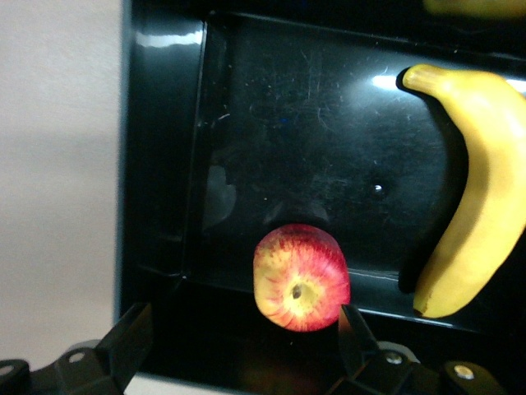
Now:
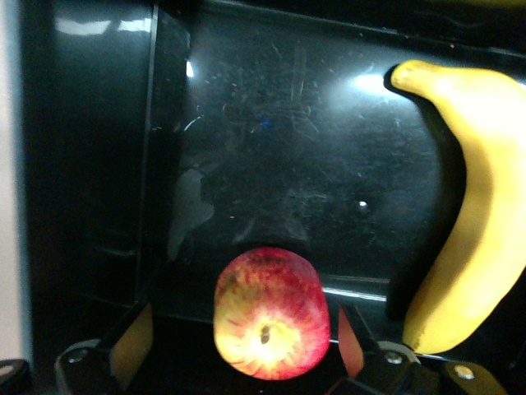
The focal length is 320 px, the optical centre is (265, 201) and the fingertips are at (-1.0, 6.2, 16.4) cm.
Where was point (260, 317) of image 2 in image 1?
[293, 276]
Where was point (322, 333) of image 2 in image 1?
[344, 290]
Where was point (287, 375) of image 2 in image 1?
[314, 326]
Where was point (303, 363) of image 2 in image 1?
[328, 316]
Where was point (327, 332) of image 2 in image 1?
[348, 290]
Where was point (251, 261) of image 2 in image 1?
[283, 233]
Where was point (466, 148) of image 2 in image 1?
[468, 139]
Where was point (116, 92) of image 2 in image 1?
[177, 94]
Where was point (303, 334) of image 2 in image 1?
[328, 291]
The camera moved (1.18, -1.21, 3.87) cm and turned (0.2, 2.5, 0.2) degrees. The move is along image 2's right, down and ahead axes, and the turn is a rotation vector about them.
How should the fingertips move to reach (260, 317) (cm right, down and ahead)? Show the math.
Match in image 1: (293, 276)
Lens distortion: small
Without the rotation = (293, 276) rotated by (-0.2, -2.5, -0.2) degrees = (279, 277)
Parallax in y = 277 − 317 = -40 px
Pixels from centre = 277 − 201 = 76 px
Depth = (focal length × move down − pixels from centre × move ahead) / parallax = (320 × (-1.21) − 76 × 3.87) / (-40) = (-387.2 − 294.12) / (-40) = -681.32 / (-40) = 17.0 cm
Right of the camera = (x − centre x) × depth / focal length = (260 − 265) × 17.0 / 320 = -0.3 cm
Down from the camera = (y − centre y) × depth / focal length = (317 − 201) × 17.0 / 320 = 6.2 cm
Offset = (right, down, depth) − fingertips = (-0.3, 6.2, 17.0) − (-1.0, 6.2, 16.4) = (0.7, 0.0, 0.6) cm
Is that point where the fingertips would close? maybe
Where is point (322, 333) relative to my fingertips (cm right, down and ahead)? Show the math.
Match in image 1: (344, 290)
Lens distortion: small
Without the rotation = (344, 290) rotated by (-0.2, -2.5, -0.2) degrees = (330, 290)
Parallax in y = 290 − 333 = -43 px
Pixels from centre = 290 − 201 = 89 px
Depth = (focal length × move down − pixels from centre × move ahead) / parallax = (320 × (-1.21) − 89 × 3.87) / (-43) = (-387.2 − 344.43) / (-43) = -731.63 / (-43) = 17.0 cm
Right of the camera = (x − centre x) × depth / focal length = (322 − 265) × 17.0 / 320 = 3.0 cm
Down from the camera = (y − centre y) × depth / focal length = (333 − 201) × 17.0 / 320 = 7.0 cm
Offset = (right, down, depth) − fingertips = (3.0, 7.0, 17.0) − (-1.0, 6.2, 16.4) = (4.0, 0.8, 0.6) cm
Is that point where the fingertips would close? maybe
